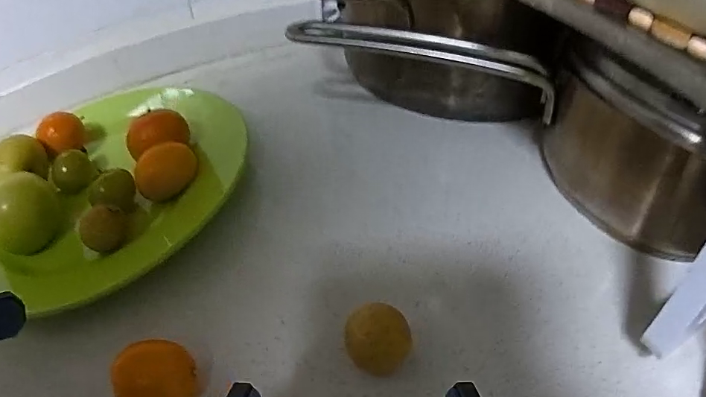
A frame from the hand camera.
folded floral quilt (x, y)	not visible
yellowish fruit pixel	column 377, row 337
